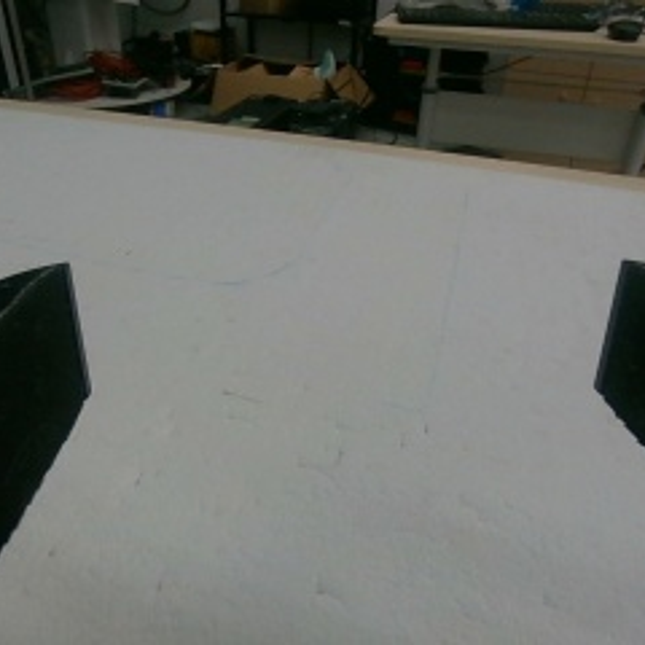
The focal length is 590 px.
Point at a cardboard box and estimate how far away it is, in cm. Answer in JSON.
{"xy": [253, 76], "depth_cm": 240.2}
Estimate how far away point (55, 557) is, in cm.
14.3
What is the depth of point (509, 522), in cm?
15.5
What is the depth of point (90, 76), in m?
2.230
